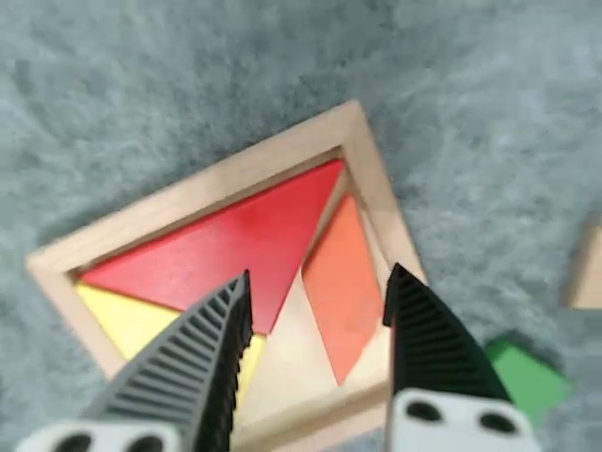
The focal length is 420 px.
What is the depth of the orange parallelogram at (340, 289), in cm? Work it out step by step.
Real span ≈ 2.5 cm
Endpoints: (309, 298), (377, 280)
Apparent span = √((377 − 309)² + (298 − 280)²) = 70 px
Distance = focal length × real span ÷ apparent span = 420 × 2.5 ÷ 70 = 15.0 cm
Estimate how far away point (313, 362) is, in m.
0.170
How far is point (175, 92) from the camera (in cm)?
13.7
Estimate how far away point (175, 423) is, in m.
0.075
